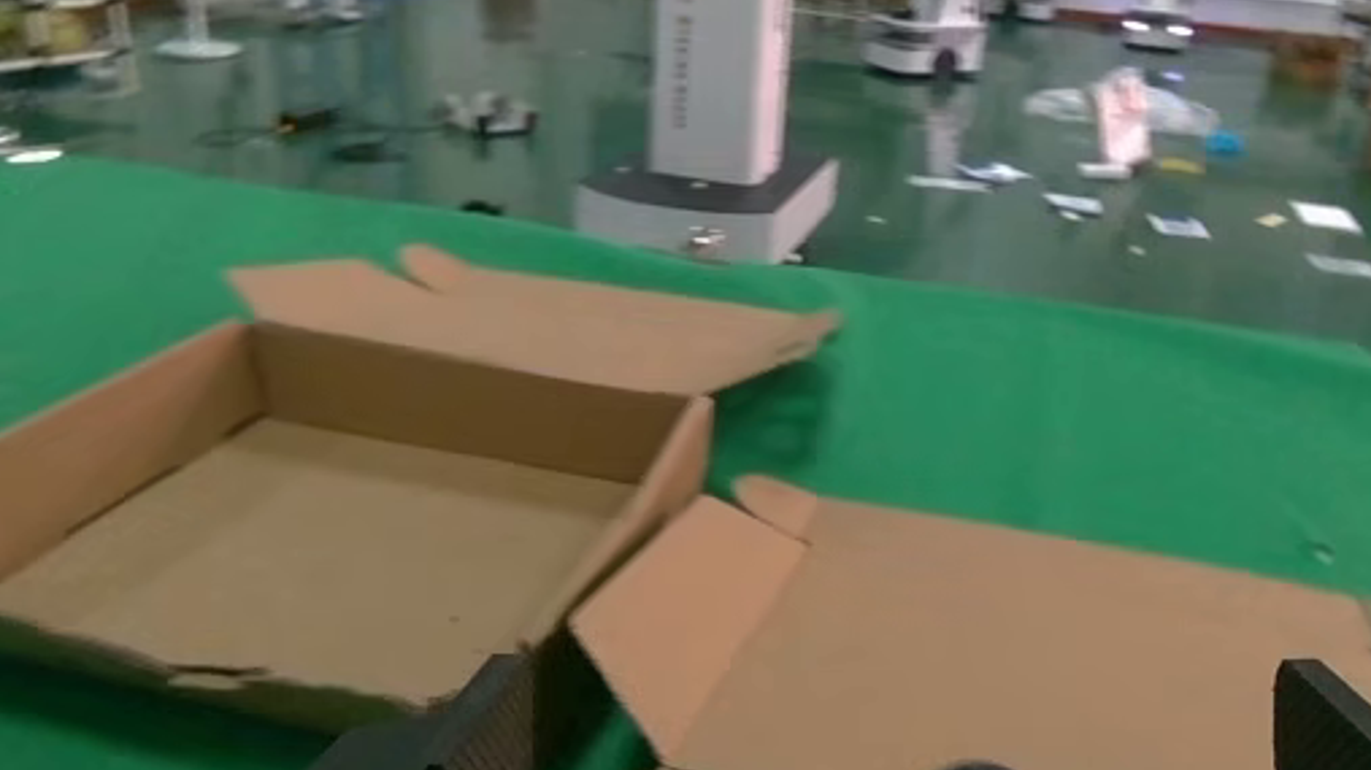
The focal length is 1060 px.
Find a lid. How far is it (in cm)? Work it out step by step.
Location: (566, 330)
Edges: (234, 270), (789, 361)
Apparent size = sqrt((789 - 234)^2 + (361 - 270)^2) = 562 px
Actual size ≈ 31.0 cm
Distance from the camera = focal length * actual size / apparent size = 1060 * 31.0 / 562 = 58.5 cm
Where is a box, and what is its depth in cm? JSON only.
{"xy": [807, 649], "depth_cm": 36.4}
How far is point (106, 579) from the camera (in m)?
0.412
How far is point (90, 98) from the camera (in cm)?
414.4
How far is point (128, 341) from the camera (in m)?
0.608
